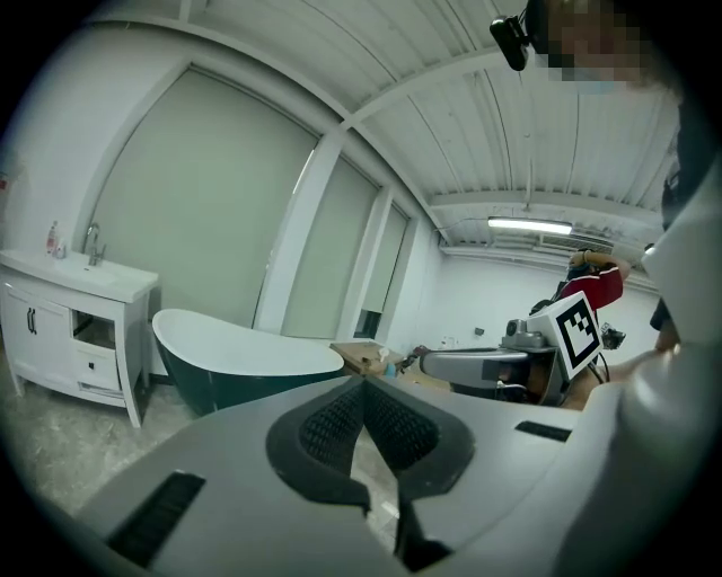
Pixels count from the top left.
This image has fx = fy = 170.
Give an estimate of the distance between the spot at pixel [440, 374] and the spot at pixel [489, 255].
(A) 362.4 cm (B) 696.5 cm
(A)
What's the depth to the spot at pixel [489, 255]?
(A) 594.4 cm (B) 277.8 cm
(B)
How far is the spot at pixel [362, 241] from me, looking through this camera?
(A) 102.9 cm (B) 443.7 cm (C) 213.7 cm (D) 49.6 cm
(C)
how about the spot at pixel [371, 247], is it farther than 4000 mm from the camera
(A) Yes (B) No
(B)
